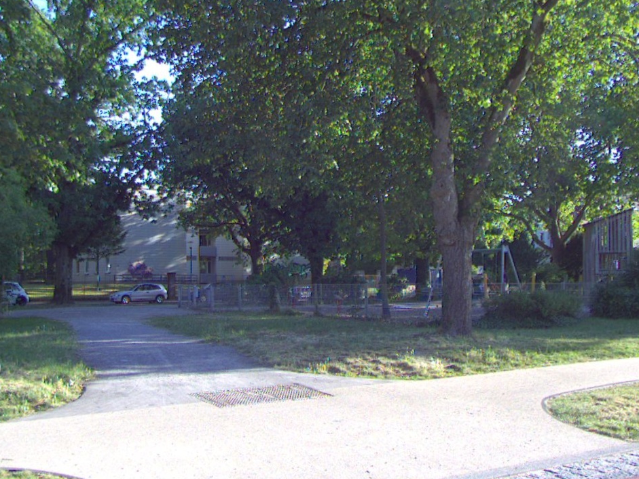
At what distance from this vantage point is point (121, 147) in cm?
3032

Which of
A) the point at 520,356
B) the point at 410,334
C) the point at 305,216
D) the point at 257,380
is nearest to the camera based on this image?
the point at 257,380

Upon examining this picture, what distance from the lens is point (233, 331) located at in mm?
13960

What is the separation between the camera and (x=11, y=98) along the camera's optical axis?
317 inches

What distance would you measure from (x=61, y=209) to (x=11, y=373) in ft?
77.9

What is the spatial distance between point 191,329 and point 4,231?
640cm

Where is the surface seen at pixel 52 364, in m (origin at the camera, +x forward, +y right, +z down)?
(9.08, -3.79, 1.71)

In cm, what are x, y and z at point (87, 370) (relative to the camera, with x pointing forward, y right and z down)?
(925, -334, 181)

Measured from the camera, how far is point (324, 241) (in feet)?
128

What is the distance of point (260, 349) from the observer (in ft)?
37.5

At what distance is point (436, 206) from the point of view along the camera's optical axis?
44.7 ft

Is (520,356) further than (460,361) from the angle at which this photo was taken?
Yes

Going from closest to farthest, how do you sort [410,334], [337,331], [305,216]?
1. [410,334]
2. [337,331]
3. [305,216]

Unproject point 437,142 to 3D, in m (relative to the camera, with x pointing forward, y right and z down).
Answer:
(13.33, 2.24, -1.79)

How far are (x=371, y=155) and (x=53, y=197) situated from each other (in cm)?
1685

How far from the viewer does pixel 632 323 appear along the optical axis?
55.2 feet

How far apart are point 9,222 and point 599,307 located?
672 inches

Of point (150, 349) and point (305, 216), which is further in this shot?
point (305, 216)

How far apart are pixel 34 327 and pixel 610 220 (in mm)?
24382

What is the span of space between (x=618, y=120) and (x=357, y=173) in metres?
5.97

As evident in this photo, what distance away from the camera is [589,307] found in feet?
69.0

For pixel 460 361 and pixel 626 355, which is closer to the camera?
pixel 460 361

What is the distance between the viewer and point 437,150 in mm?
13373
